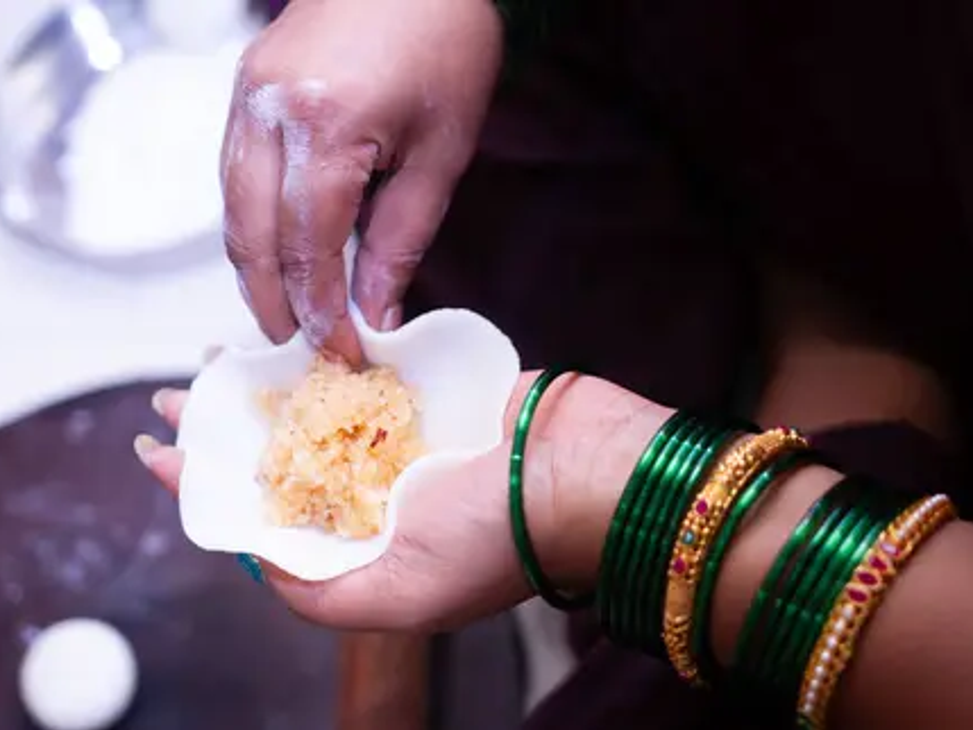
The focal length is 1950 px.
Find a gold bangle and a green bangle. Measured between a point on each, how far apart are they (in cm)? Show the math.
Gold bangle: pixel (860, 610), depth ≈ 44.1 cm
Green bangle: pixel (654, 529), depth ≈ 46.2 cm
Offset in the image plane ≈ 4.7 cm
Depth offset = 46.2 - 44.1 = 2.1 cm
Total distance = √(offset in the image plane² + depth offset²) = √(4.7² + 2.1²) = 5.1 cm
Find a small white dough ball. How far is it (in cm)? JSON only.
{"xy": [78, 678], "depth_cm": 65.0}
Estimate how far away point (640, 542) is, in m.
0.463
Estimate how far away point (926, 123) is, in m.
0.502
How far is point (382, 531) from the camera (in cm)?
51.3
